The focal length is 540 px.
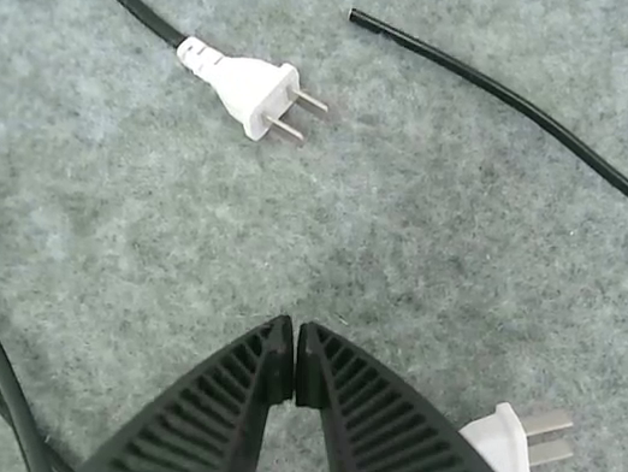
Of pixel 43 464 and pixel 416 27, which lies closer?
pixel 43 464

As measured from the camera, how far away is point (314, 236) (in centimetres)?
17.0

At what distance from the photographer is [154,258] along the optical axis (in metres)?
0.165

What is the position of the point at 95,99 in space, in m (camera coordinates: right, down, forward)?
(-0.068, -0.043, 0.173)

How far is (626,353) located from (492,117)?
86mm

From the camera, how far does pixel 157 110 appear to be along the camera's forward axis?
0.174 meters

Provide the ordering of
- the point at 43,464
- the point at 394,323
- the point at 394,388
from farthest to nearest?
1. the point at 394,323
2. the point at 43,464
3. the point at 394,388

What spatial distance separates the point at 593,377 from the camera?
0.168 m

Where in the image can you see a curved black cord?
(5, 381)

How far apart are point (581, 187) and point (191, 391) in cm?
14.2

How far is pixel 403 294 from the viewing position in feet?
0.554

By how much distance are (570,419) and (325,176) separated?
0.105m

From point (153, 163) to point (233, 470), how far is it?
10.7cm

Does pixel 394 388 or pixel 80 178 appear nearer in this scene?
pixel 394 388

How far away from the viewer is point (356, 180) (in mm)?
174

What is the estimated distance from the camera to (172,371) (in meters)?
0.160

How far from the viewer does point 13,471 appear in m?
0.152

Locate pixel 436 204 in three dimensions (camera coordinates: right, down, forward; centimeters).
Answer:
(3.9, -1.0, 17.4)
